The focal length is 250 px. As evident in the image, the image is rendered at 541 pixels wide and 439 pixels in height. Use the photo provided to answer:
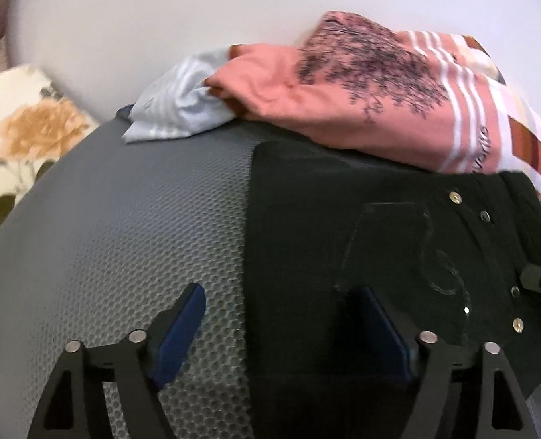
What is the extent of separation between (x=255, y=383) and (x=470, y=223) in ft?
0.583

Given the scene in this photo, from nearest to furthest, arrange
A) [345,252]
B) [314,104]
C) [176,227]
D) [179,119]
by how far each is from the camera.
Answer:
[345,252], [176,227], [314,104], [179,119]

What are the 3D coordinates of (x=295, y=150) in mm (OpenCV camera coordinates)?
(18, -49, 169)

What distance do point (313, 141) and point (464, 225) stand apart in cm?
19.3

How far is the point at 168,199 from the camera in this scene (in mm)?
200

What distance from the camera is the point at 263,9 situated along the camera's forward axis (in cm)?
27.2

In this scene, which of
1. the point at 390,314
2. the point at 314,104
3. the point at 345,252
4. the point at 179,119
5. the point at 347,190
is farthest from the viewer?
the point at 179,119

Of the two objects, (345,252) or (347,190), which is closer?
(345,252)

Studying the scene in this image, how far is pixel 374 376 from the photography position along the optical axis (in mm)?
85

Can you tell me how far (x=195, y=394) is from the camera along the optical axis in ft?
0.328

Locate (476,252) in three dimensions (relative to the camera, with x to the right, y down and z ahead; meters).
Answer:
(0.144, 0.023, 0.125)

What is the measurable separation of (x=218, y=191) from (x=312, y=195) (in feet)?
0.321

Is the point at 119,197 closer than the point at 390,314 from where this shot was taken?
No

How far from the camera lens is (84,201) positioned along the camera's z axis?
19.4cm

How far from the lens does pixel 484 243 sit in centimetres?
12.6

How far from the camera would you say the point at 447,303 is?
11.1cm

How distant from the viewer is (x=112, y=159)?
0.246 meters

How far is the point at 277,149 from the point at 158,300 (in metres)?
0.130

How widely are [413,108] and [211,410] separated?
0.290 m

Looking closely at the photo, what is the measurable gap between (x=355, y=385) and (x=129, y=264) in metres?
0.159

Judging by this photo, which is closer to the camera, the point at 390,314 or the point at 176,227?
the point at 390,314

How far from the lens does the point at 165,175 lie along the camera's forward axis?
22.3 cm

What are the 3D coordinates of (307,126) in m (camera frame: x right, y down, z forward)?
(0.038, -0.097, 0.241)
